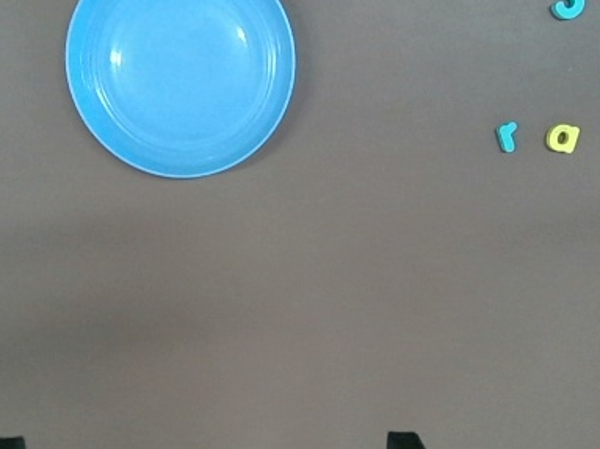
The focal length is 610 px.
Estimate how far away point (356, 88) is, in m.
0.55
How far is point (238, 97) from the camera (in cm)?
54.1
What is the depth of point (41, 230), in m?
0.58
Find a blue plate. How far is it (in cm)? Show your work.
Location: (179, 36)
Edge pixels: (66, 59), (293, 59)
Span in the image = 293 - 66 = 227 px
Physical span ~ 19.6 cm
Depth = focal length * physical span / span in the image = 610 * 19.6 / 227 = 52.7 cm
